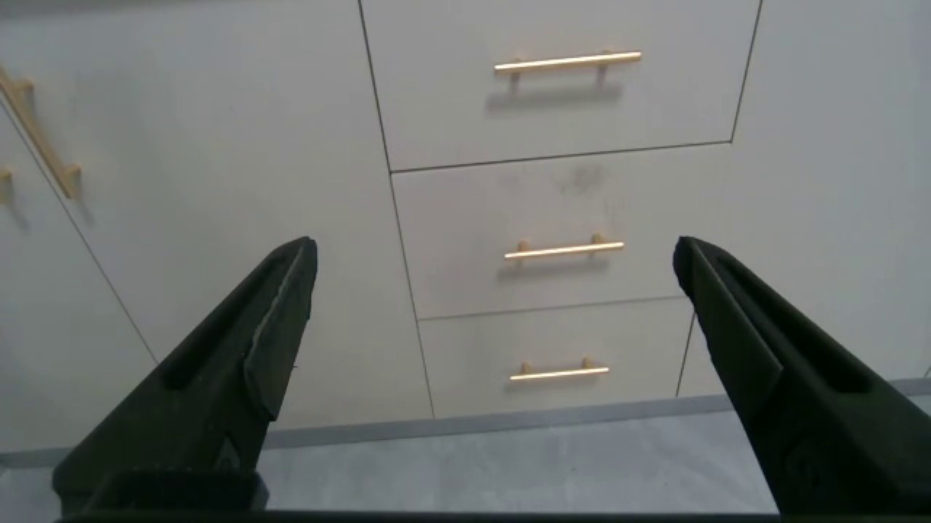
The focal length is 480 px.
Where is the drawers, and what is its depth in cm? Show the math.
Pixel: (562, 217)
Opposite edges: (408, 246), (721, 219)
Apparent span = √((721 - 408)² + (246 - 219)²) = 314 px
Real span ≈ 41.6 cm
Distance = focal length × real span / apparent span = 480 × 41.6 / 314 = 63.6 cm
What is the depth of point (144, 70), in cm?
49.9
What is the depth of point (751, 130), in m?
0.56
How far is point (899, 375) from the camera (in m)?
0.82
